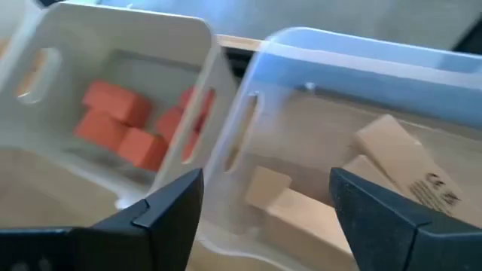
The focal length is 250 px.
| the pale wooden block at 269,183 width (real) | 0.03 m. |
| distance the red block at 169,120 to the pale wooden block at 269,183 | 0.11 m. |
| camera range to the red block at 169,120 | 0.23 m. |
